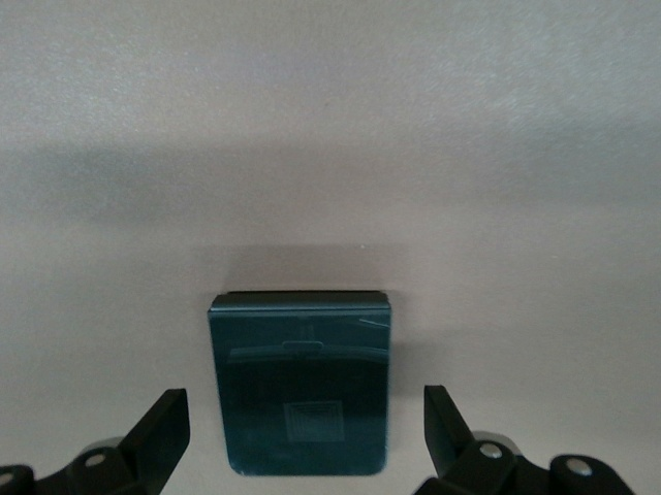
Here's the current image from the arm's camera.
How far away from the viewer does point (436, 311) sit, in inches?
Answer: I'd estimate 6.6 in.
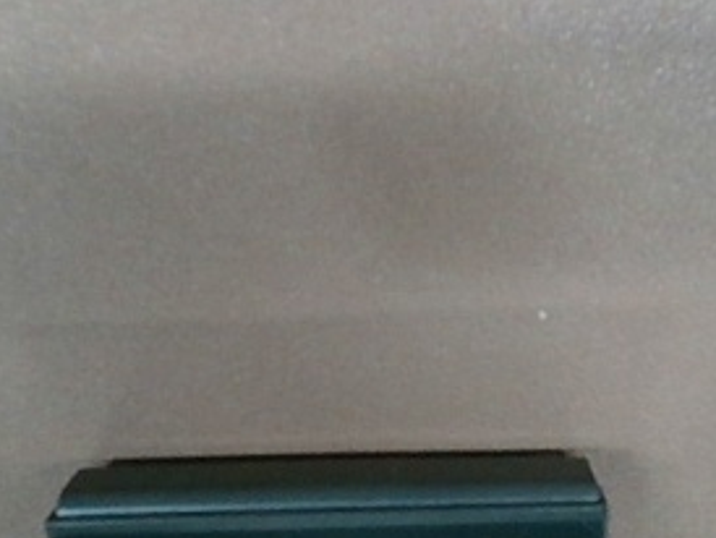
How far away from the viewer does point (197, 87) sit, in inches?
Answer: I'd estimate 5.1 in.
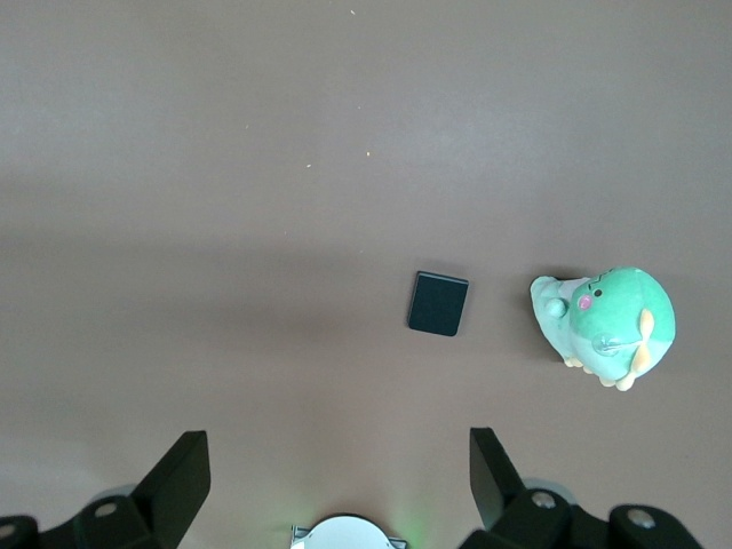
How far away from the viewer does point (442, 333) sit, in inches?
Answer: I'd estimate 25.0 in.
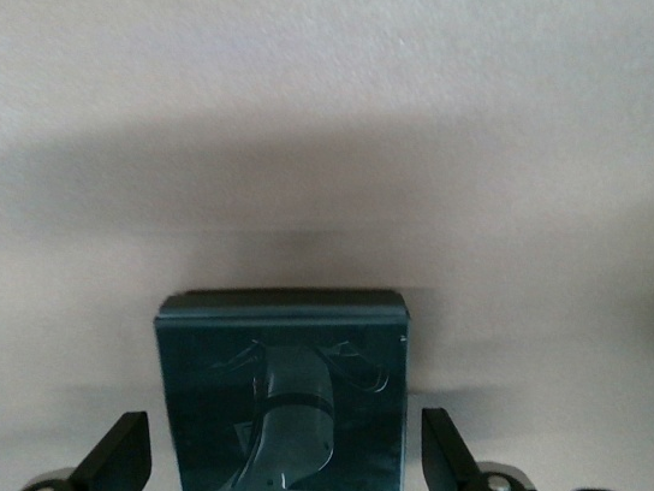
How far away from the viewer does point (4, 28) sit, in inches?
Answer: I'd estimate 4.6 in.
